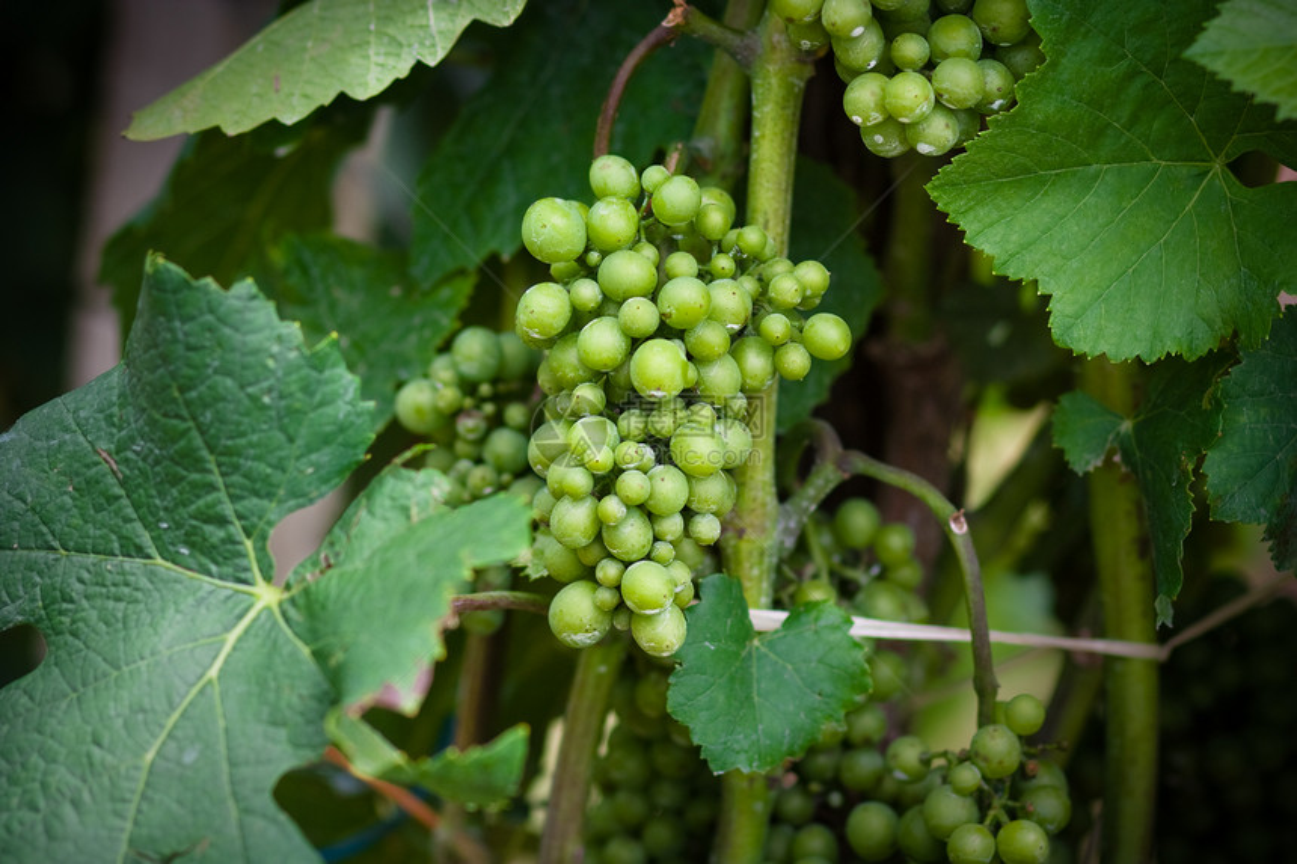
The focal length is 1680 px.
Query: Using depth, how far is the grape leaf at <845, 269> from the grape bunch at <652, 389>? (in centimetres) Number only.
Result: 15.9
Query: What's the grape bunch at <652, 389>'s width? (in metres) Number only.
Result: 0.072
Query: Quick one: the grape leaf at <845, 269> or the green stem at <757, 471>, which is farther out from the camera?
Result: grape leaf
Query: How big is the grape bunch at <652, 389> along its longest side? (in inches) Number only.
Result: 4.5
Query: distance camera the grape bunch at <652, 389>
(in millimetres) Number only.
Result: 391
